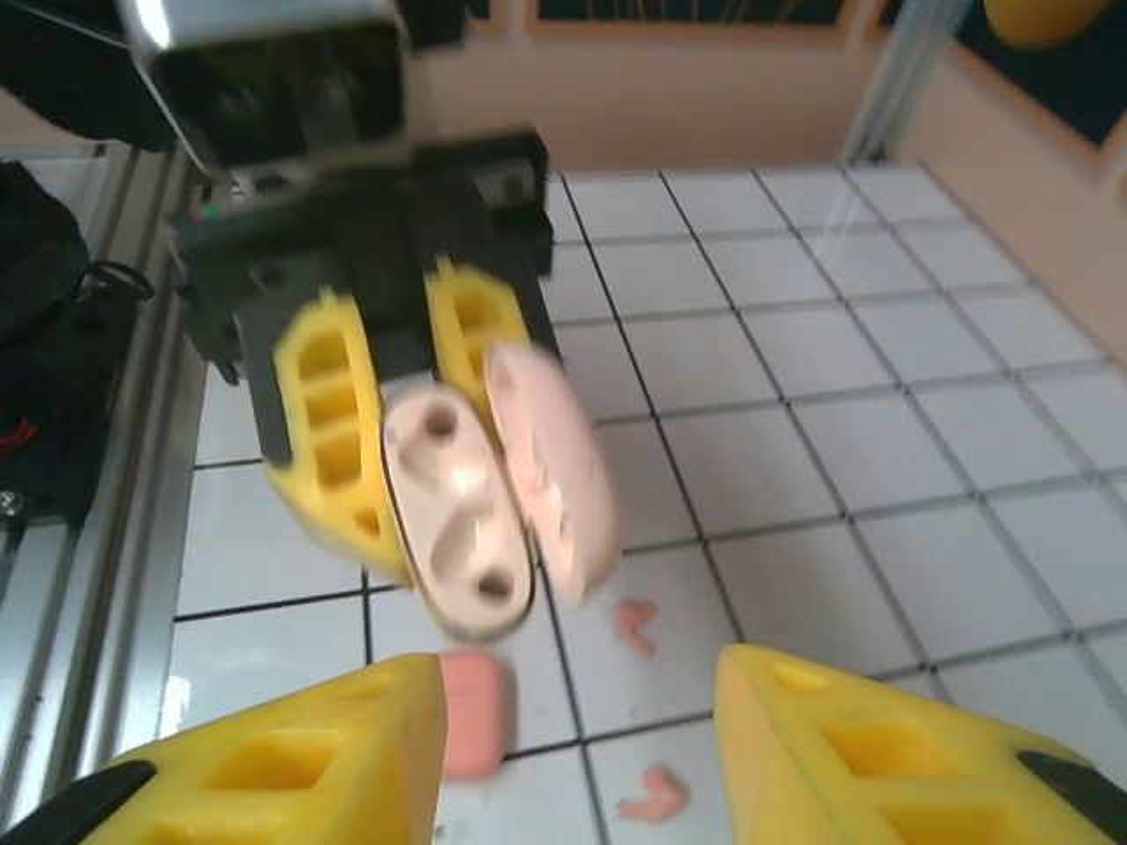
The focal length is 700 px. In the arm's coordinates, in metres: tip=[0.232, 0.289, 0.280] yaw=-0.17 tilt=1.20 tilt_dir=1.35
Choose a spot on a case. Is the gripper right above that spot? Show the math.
Case: pixel (455, 511)
Spot straight below the gripper: below the picture
Error right in the picture ~ -0.021 m
Error up in the picture ~ 0.043 m
Picture right, in the arm's axes = (cos(yaw), sin(yaw)) = (cos(-0.17), sin(-0.17)) = (0.986, -0.169)
Picture up, in the arm's axes = (-sin(yaw), cos(yaw)) = (0.169, 0.986)
Move = error right * picture right + error up * picture up = -0.021 * (0.986, -0.169) + 0.043 * (0.169, 0.986) = (-0.013, 0.046) m
Goal = tip + move = (0.232, 0.289) + (-0.013, 0.046) = (0.219, 0.335) m
Distance to move = sqrt((-0.013)**2 + 0.046**2) = 0.048 m
Lined up (within 0.02 m)? 0.048 >= 0.02, so no
